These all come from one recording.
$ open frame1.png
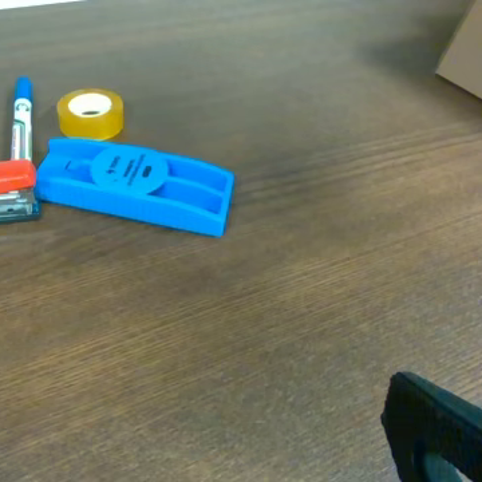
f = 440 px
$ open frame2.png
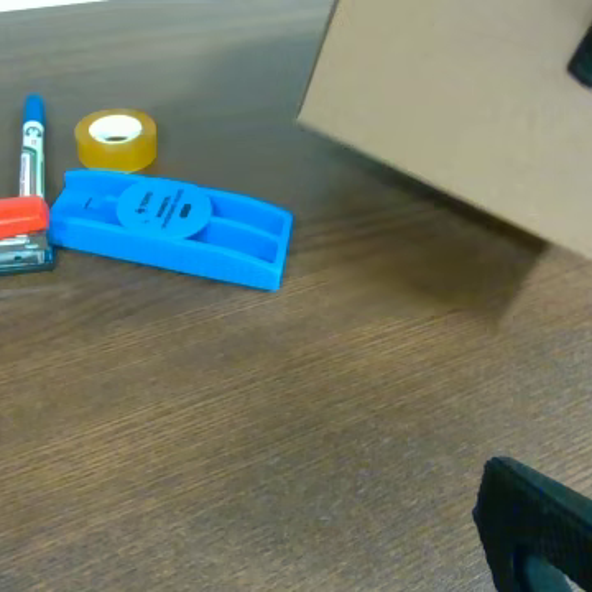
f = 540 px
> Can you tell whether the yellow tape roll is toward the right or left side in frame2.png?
Left.
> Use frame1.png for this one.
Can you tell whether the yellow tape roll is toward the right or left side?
Left.
